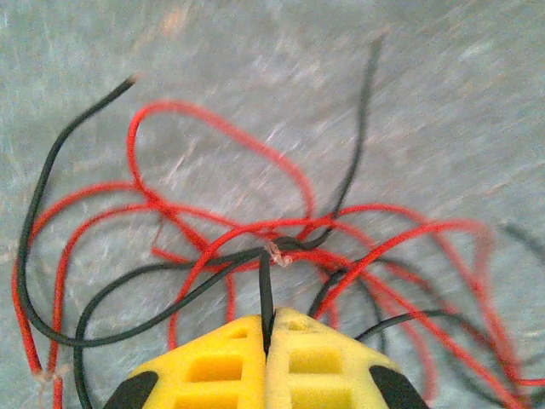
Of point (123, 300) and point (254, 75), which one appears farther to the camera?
point (254, 75)

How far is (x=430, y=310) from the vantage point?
188 millimetres

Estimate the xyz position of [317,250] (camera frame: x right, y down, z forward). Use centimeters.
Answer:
(2.6, 2.4, 17.9)

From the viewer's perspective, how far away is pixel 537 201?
0.726 feet

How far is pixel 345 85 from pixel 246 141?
0.073 metres

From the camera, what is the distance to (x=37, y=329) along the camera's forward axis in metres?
0.141

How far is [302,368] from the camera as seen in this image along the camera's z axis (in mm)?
70

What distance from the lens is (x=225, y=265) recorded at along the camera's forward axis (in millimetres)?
165

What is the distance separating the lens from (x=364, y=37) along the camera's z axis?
0.704ft

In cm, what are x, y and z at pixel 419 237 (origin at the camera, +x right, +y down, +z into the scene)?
(8.9, 1.9, 19.6)

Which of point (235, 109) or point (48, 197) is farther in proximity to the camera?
point (235, 109)

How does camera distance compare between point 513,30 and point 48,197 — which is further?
point 513,30

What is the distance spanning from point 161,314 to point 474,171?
20.5cm

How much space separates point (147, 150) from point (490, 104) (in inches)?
8.91

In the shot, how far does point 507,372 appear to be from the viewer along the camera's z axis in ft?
0.624

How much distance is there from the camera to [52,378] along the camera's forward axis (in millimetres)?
142

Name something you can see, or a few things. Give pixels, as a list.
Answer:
- cables [285, 244]

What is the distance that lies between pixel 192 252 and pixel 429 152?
0.510 feet
